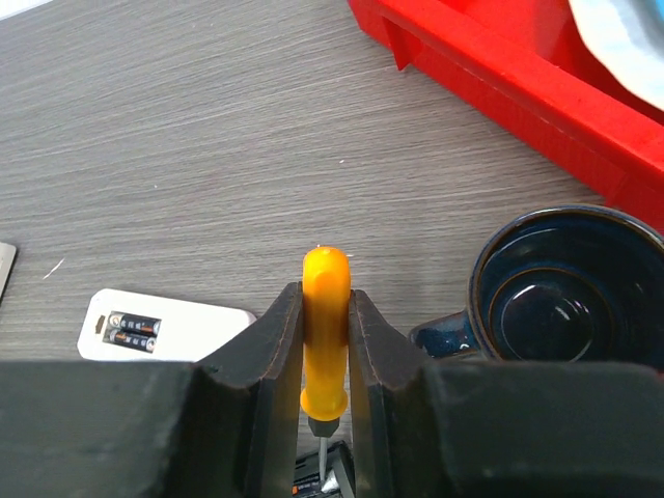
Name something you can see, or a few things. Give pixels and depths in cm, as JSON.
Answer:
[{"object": "screwdriver", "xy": [326, 272], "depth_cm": 12.6}]

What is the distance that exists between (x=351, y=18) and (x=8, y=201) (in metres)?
0.355

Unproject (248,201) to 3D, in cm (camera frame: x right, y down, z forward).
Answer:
(-5.9, -3.2, 28.1)

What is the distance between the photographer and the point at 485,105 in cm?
22.4

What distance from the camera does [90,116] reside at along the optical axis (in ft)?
1.229

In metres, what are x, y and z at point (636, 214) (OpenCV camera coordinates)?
(0.136, -0.015, 0.181)

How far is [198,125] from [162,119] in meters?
0.041

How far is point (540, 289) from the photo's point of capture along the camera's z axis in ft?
0.627

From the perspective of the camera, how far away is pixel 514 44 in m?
0.158

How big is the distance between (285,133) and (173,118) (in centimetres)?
11.2

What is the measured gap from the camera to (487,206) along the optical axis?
0.222 meters

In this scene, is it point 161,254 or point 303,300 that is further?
point 161,254

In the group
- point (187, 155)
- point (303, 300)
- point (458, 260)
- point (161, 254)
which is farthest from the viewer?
point (187, 155)

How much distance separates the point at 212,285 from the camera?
0.271m

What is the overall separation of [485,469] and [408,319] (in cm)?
19.5

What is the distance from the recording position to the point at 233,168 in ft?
0.966

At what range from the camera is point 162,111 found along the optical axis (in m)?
0.341

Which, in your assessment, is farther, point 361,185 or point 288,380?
point 361,185
